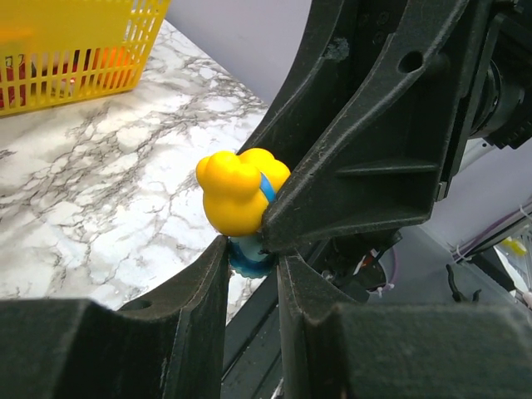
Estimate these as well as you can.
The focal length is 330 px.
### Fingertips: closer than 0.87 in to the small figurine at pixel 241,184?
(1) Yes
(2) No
(2)

